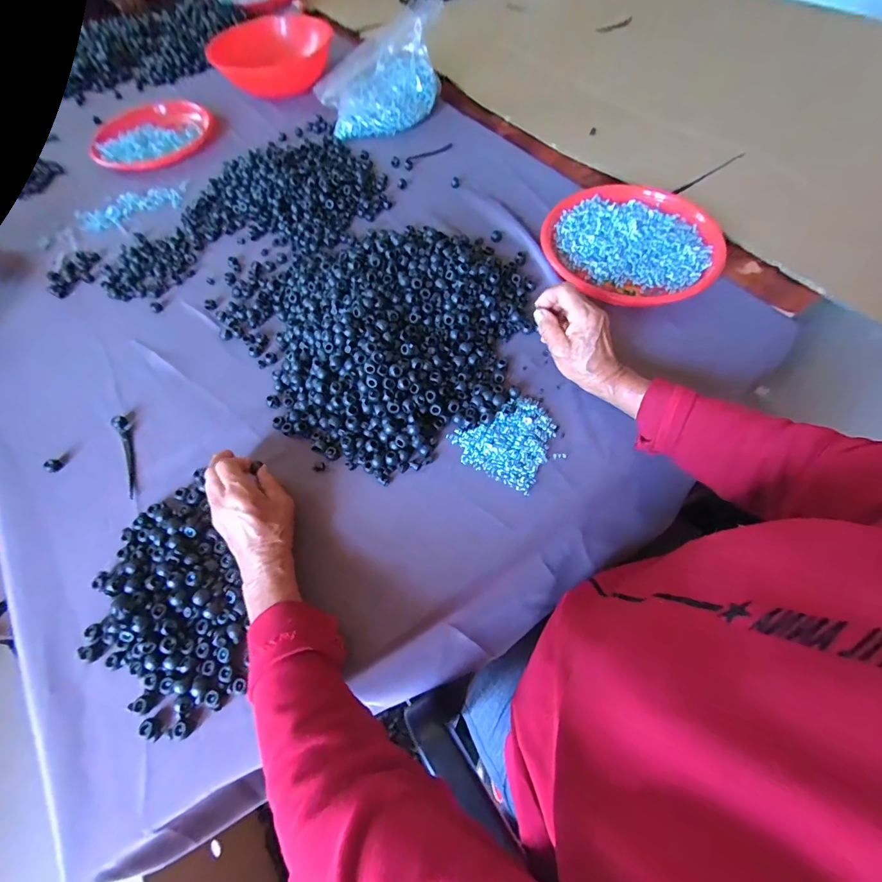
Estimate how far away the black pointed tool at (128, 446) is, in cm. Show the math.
Edge pixels: (130, 411), (132, 499)
Real size across the line of sight ≈ 10.2 cm
Size in pixels = √((132 - 130)² + (499 - 411)²) = 88 px
Focal length ≈ 430 px
Depth = focal length × real size / size in pixels = 430 × 10.2 / 88 = 49.8 cm
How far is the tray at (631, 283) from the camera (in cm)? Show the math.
Edge pixels: (540, 245), (727, 245)
Real size across the line of sight ≈ 26.8 cm
Size in pixels = 727 - 540 = 187 px
Depth = focal length × real size / size in pixels = 430 × 26.8 / 187 = 61.6 cm
